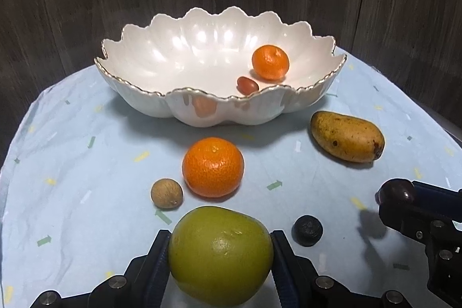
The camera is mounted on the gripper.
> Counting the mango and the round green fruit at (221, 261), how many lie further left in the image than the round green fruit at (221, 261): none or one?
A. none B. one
A. none
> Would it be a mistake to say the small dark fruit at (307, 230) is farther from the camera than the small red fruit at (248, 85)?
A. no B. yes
B. yes
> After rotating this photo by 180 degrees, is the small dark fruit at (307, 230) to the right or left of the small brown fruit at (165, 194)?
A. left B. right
A. left
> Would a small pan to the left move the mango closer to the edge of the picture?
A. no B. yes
B. yes
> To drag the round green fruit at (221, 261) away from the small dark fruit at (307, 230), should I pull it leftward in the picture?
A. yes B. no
A. yes
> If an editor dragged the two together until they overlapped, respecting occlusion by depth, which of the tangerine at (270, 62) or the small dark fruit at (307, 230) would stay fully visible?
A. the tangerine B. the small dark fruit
B. the small dark fruit
